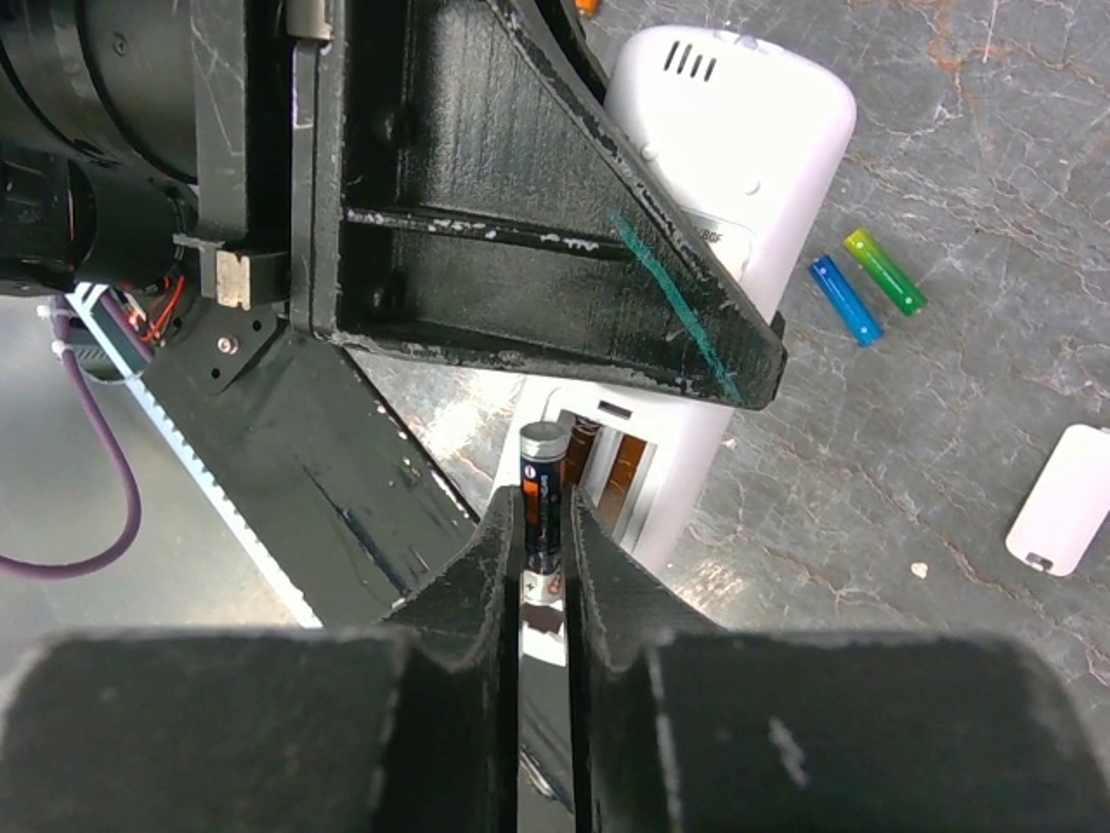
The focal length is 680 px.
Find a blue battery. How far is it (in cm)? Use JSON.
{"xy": [826, 273], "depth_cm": 29.2}
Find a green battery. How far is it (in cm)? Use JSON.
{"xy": [861, 243], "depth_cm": 28.6}
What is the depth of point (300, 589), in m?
0.39
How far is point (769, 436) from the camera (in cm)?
31.2
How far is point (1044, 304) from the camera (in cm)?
27.6
